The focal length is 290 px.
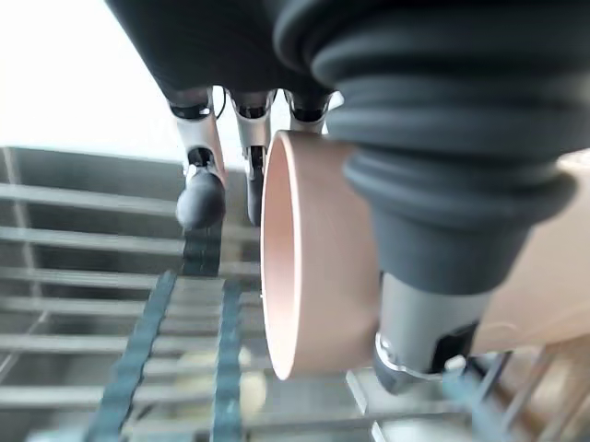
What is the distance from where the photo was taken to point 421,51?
47 millimetres

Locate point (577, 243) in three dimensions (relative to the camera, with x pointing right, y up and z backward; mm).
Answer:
(85, -2, -88)

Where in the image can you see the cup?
(313, 268)

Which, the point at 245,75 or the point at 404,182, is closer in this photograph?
the point at 404,182

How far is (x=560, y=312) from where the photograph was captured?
94 millimetres

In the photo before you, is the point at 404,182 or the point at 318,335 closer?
the point at 404,182

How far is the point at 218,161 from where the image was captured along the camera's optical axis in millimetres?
150

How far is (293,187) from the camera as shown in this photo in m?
0.08

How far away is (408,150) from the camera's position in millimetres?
54

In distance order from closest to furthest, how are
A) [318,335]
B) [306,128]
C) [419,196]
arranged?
[419,196], [318,335], [306,128]

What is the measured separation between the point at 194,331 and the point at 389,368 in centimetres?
9.2

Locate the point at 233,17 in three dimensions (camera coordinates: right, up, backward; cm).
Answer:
(-1.5, 4.9, -6.4)

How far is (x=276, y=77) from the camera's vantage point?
0.09 metres

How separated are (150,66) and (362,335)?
0.10 meters

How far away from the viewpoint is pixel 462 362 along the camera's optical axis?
0.236ft

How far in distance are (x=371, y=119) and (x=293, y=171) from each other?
0.093 feet

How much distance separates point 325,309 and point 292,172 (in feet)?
0.12

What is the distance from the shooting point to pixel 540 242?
8.5 centimetres
